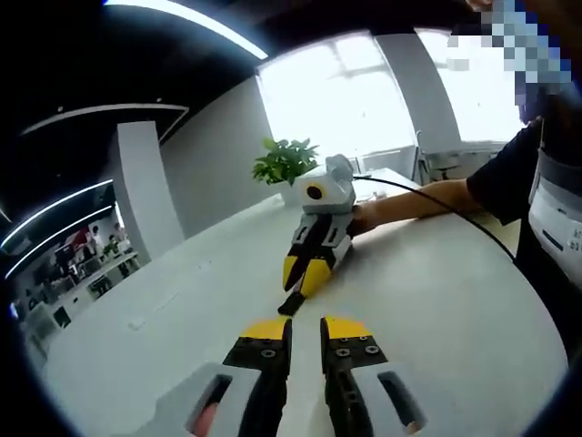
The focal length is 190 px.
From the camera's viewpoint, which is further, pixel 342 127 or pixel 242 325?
pixel 342 127

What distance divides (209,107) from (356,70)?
86.94 inches

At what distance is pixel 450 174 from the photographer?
1.510 metres

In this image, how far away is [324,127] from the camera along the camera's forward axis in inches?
81.67

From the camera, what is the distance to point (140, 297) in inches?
15.18

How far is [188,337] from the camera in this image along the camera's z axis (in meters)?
0.212

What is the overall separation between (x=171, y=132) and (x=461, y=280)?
411.0 centimetres

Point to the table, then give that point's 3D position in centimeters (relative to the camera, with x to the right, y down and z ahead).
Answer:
(436, 309), at (13.9, 8.2, 14.8)

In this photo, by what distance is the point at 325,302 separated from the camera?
8.98 inches

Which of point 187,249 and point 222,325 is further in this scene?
point 187,249

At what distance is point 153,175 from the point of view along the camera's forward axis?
2096 millimetres

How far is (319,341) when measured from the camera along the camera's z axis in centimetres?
17.0

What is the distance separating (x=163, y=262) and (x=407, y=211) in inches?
36.08

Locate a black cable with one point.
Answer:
(456, 211)

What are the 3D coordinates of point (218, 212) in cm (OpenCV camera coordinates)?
(-133.1, -27.5, 295.0)

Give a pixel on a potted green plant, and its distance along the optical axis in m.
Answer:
(285,162), 0.891 m

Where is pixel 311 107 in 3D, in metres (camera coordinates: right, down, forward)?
(0.135, -1.481, 2.022)

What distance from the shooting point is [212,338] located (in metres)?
0.206

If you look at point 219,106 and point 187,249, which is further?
point 219,106

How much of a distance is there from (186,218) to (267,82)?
2.771m
